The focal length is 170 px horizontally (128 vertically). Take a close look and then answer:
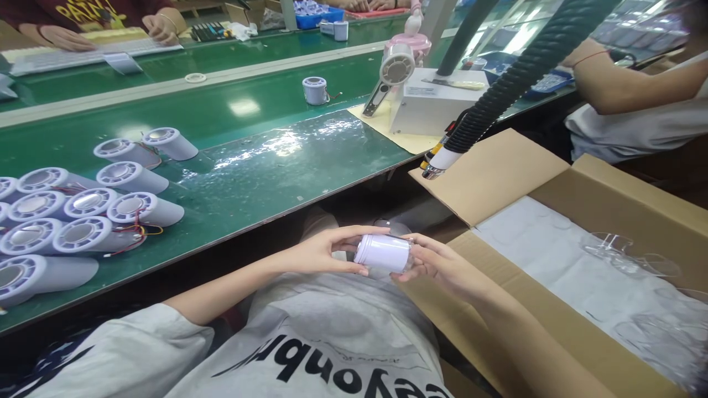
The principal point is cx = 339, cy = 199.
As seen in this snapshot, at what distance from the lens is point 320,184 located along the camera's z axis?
320 millimetres

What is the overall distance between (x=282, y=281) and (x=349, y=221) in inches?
29.42

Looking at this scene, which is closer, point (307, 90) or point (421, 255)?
point (421, 255)

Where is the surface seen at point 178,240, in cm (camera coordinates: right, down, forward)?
(-24.8, 8.4, 26.8)

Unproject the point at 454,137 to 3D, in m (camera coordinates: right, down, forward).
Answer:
(0.128, -0.091, 0.192)

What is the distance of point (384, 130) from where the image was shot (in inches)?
15.59

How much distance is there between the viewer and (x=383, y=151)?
14.32 inches

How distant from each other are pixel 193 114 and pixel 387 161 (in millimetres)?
447

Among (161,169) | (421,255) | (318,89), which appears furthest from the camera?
(318,89)

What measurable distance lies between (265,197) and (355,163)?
189mm

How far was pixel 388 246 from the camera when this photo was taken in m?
0.205

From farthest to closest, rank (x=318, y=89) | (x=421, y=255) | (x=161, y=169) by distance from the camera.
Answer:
(x=318, y=89), (x=161, y=169), (x=421, y=255)

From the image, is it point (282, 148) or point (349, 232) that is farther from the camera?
point (282, 148)

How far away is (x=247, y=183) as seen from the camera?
0.318 metres

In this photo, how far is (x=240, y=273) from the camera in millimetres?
218

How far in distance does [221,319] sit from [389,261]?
85.1cm

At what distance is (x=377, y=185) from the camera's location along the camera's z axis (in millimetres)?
1020

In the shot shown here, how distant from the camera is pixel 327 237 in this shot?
21.9 cm

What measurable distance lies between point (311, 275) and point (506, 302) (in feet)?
1.139

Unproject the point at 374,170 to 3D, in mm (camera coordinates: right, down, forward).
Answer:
(69, -76, 341)

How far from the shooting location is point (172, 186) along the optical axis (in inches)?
12.47

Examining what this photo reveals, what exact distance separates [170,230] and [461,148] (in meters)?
0.438
